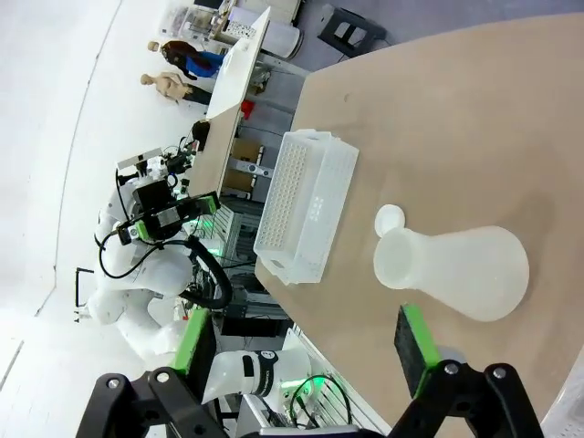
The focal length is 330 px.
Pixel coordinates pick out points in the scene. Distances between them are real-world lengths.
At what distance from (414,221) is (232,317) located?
1775 mm

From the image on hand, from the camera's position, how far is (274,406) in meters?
0.793

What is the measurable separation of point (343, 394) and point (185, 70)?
4.478m

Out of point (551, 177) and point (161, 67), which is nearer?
point (551, 177)

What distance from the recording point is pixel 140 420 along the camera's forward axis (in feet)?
0.292

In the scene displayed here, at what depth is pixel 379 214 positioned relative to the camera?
50.7 centimetres

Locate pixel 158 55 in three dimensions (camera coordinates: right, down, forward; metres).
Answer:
(-1.942, -2.431, 4.047)

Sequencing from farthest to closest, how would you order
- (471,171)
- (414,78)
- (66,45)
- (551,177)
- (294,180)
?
(66,45)
(294,180)
(414,78)
(471,171)
(551,177)

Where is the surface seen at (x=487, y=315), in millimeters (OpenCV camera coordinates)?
(200, 93, 292)

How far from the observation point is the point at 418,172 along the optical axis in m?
0.456

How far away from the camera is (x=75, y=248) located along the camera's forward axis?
13.699 feet

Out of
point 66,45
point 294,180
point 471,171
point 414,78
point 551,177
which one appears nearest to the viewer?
point 551,177

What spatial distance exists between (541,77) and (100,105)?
4918mm

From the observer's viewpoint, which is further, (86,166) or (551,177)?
(86,166)

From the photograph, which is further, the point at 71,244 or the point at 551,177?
the point at 71,244

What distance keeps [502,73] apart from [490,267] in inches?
10.27

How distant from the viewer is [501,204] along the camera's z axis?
329 millimetres

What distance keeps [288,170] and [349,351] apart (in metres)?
0.431

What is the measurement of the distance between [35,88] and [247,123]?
3.237 m

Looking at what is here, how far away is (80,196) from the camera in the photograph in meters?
4.058

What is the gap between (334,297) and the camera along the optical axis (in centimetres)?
58.4

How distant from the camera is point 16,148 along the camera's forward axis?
3.448m

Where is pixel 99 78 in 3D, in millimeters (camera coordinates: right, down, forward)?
(-2737, -2049, 3774)
